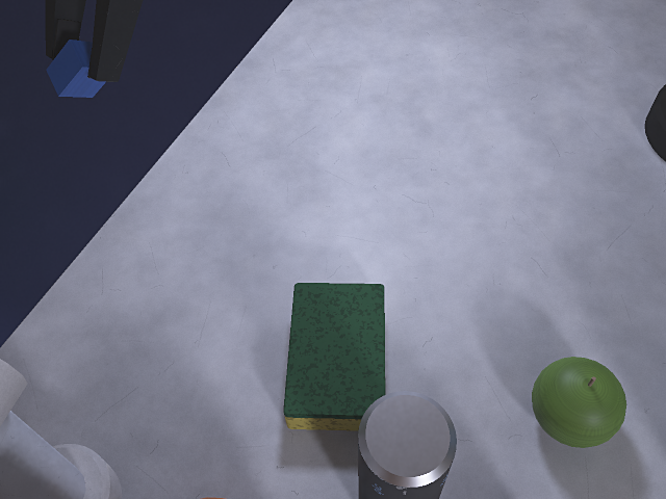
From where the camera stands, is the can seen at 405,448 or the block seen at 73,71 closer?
can
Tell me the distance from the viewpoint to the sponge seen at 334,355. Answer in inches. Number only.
19.3
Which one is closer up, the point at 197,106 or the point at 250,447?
point at 250,447
